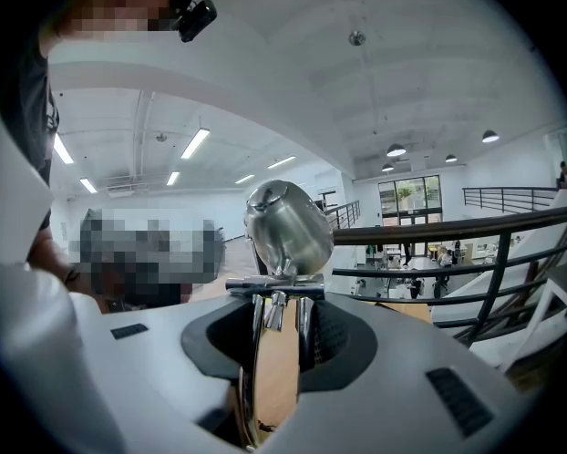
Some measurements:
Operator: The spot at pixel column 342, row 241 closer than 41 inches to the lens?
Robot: Yes
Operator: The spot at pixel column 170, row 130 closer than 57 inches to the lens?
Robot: No
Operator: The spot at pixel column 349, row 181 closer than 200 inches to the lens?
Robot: No
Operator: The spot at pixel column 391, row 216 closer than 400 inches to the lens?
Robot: Yes
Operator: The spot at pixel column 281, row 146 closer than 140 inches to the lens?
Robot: No
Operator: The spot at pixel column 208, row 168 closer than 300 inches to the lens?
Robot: Yes
